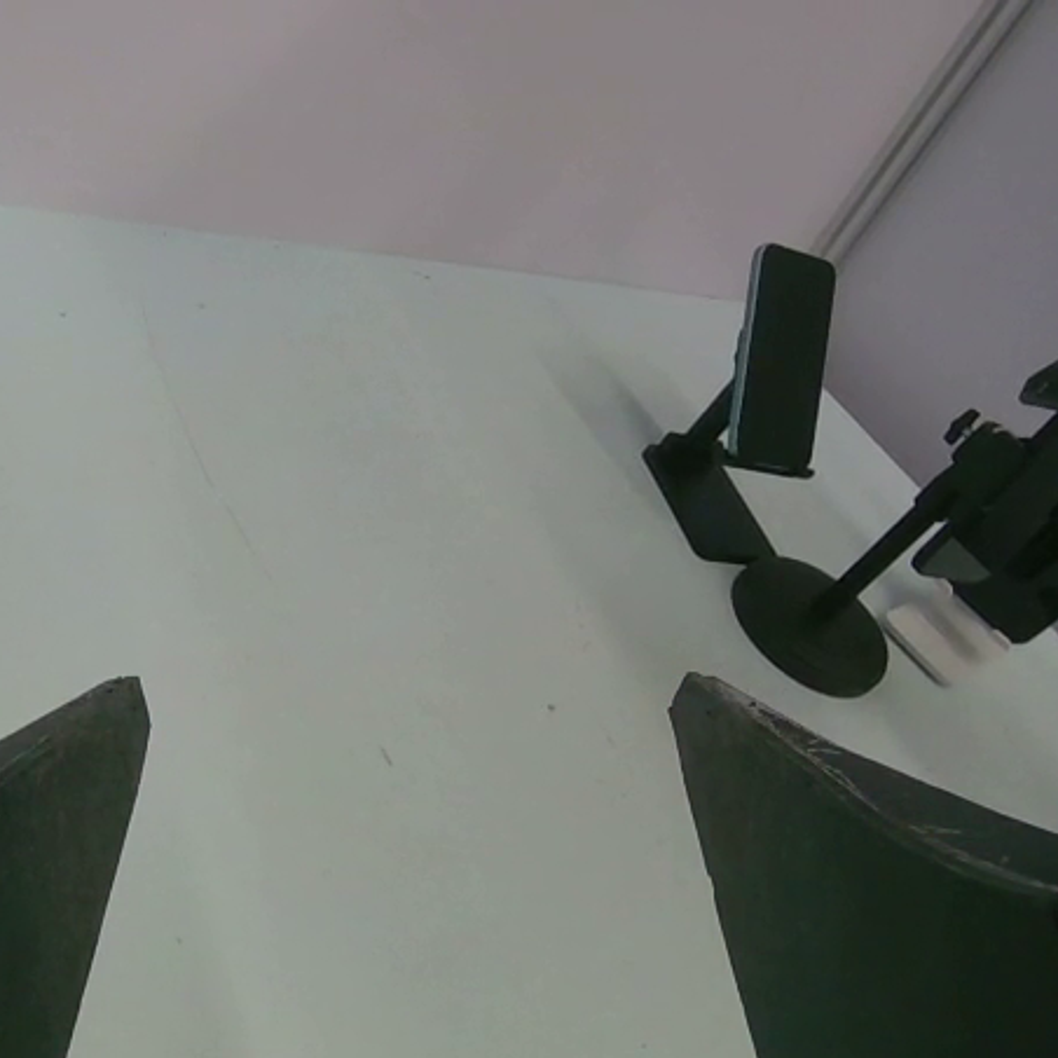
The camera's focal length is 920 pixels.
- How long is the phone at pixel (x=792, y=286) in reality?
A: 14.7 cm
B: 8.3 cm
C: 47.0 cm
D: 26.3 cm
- A
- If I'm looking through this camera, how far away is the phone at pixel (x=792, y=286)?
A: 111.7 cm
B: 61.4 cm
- B
